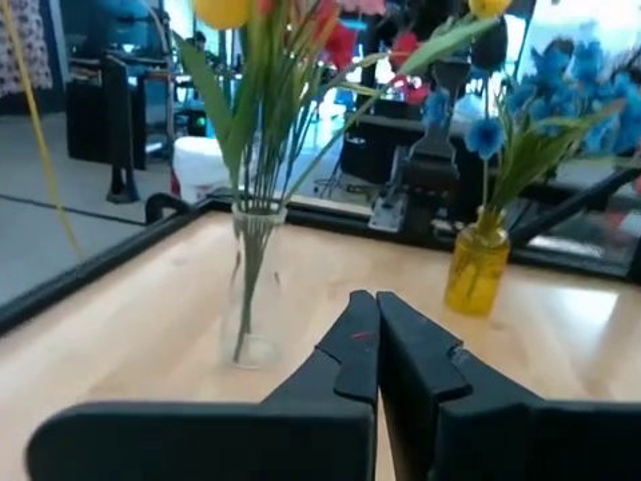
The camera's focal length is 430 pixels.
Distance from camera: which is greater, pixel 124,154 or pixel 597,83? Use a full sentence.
Of the pair pixel 124,154 and pixel 597,83, the one farther out is pixel 124,154.
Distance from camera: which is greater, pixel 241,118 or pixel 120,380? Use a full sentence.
Of the pair pixel 241,118 and pixel 120,380, the one farther out is pixel 120,380.
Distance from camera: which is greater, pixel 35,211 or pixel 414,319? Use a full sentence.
Of the pair pixel 35,211 and pixel 414,319, the one farther out is pixel 35,211.
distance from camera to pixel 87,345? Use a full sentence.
The camera sees pixel 87,345 at a depth of 39.4 cm.
